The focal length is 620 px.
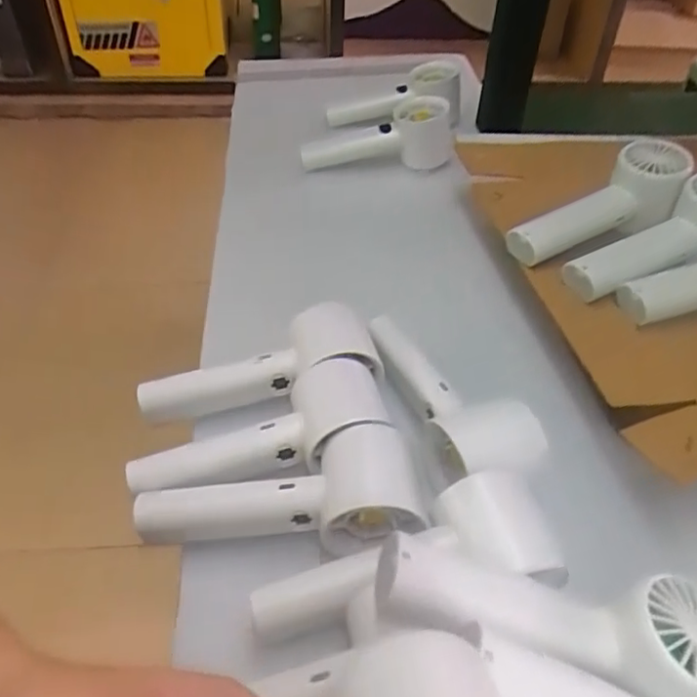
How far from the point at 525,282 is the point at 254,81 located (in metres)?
0.581

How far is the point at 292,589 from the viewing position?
315mm

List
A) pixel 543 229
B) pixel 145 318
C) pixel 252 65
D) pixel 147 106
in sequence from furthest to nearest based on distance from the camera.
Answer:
1. pixel 147 106
2. pixel 145 318
3. pixel 252 65
4. pixel 543 229

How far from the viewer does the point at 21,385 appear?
2154 mm

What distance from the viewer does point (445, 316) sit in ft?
1.691

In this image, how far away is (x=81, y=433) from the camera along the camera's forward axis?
87.06 inches

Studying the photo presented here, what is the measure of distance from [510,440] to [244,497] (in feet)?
0.500

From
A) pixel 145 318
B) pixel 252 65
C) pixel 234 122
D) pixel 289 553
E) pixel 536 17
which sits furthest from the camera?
pixel 145 318

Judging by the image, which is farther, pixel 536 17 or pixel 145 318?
pixel 145 318

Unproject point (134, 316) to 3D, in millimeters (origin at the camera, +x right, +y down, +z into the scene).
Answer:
(-691, -102, 1985)

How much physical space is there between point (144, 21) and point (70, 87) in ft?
1.109

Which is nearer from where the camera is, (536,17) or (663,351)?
(663,351)

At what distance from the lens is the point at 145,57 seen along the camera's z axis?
214.4 cm

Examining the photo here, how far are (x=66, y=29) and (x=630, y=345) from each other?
6.347ft

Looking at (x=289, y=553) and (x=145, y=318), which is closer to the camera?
(x=289, y=553)

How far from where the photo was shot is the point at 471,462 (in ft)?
1.110

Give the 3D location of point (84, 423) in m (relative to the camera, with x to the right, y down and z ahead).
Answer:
(-0.942, 0.266, 2.197)

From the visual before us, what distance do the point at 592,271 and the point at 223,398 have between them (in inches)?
10.88

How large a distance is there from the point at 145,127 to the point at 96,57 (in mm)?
304

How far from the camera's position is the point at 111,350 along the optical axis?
2.070m

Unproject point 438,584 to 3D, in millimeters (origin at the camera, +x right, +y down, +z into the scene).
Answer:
(38, 100, 264)

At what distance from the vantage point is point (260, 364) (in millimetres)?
411

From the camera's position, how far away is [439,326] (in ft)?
1.681
